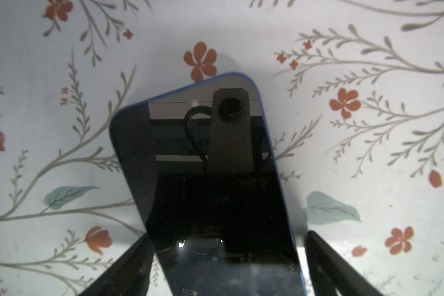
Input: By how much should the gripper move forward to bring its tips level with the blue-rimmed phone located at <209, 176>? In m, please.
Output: 0.011 m
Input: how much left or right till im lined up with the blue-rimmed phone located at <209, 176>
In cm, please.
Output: 1.0 cm to the left
